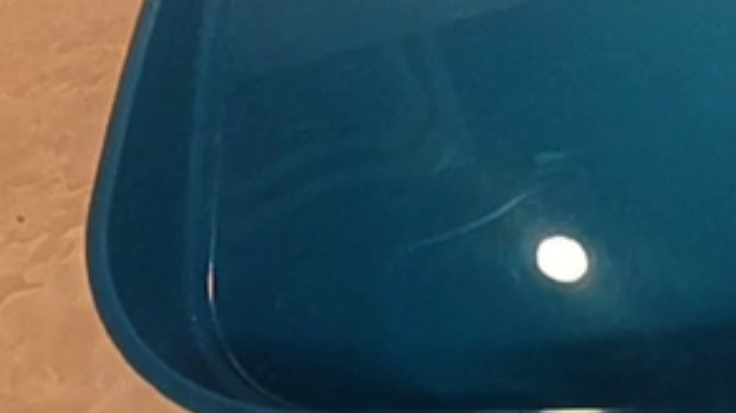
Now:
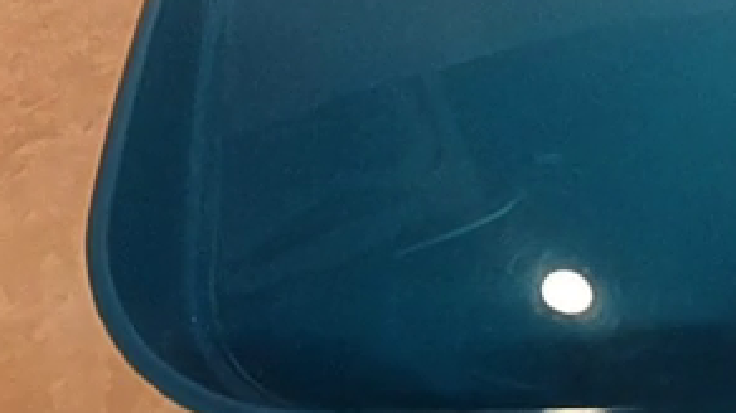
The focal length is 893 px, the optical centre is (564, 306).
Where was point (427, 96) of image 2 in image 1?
moved
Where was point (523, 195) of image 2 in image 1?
moved
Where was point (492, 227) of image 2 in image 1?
moved
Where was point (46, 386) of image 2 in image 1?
out of view
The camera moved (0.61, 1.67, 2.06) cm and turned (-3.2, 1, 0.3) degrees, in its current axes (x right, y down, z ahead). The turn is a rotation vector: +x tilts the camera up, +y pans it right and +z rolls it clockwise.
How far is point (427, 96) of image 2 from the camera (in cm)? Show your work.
In image 1: it moved, so can't triangulate
Estimated depth ≈ 12.5 cm
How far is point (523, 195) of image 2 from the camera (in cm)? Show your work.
In image 1: it moved, so can't triangulate
Estimated depth ≈ 12.2 cm
